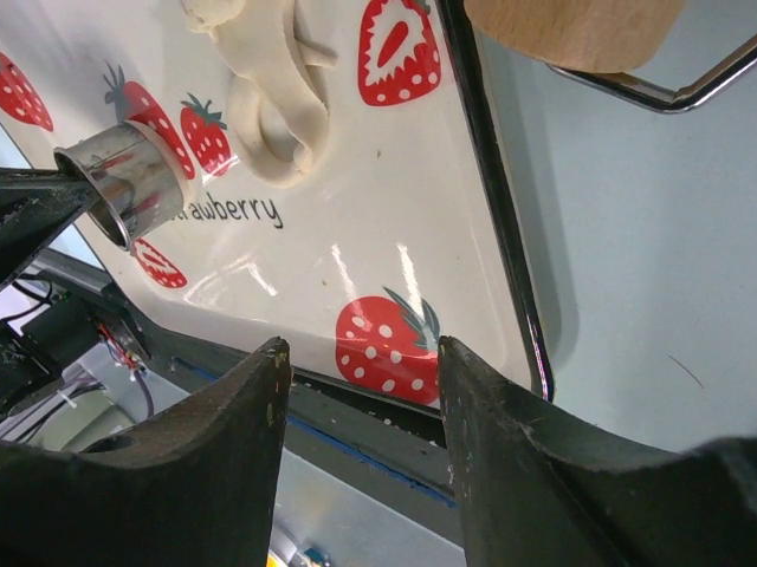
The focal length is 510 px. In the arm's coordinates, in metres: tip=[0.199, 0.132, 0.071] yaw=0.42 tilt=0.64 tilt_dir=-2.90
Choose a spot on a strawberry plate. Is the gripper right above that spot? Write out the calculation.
Strawberry plate: pixel (351, 254)
Going straight down, the gripper lands at: (458, 243)
Gap right in the picture ~ -0.049 m
Gap up in the picture ~ -0.031 m
Picture right, in the arm's axes = (cos(yaw), sin(yaw)) = (cos(0.42), sin(0.42)) = (0.913, 0.408)
Picture up, in the arm's axes = (-sin(yaw), cos(yaw)) = (-0.408, 0.913)
Move = gap right * picture right + gap up * picture up = -0.049 * (0.913, 0.408) + (-0.031) * (-0.408, 0.913) = (-0.032, -0.048) m
New position = tip + move = (0.199, 0.132) + (-0.032, -0.048) = (0.167, 0.084) m
Distance to move = sqrt((-0.032)**2 + (-0.048)**2) = 0.058 m
Lined up (within 0.02 m)? 0.058 >= 0.02, so no
